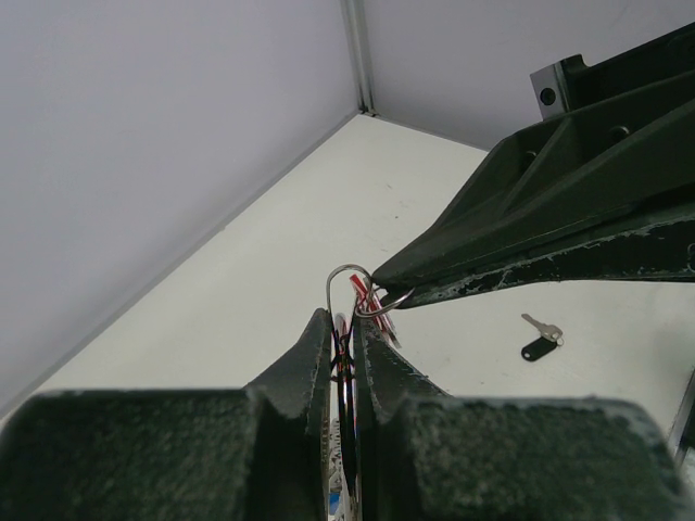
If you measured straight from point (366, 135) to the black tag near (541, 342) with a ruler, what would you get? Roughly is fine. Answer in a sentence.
The distance separating point (366, 135) and the black tag near (541, 342) is roughly 21 inches.
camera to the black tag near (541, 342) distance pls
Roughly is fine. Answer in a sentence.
The photo places the black tag near (541, 342) at a depth of 21 inches.
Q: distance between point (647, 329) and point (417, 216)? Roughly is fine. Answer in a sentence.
The actual distance between point (647, 329) and point (417, 216) is close to 14 inches.
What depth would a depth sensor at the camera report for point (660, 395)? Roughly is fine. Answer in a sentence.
Point (660, 395) appears at a camera distance of 19 inches.
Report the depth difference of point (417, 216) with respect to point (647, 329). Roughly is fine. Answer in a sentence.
How much farther point (417, 216) is than point (647, 329) from the camera: 7 inches.
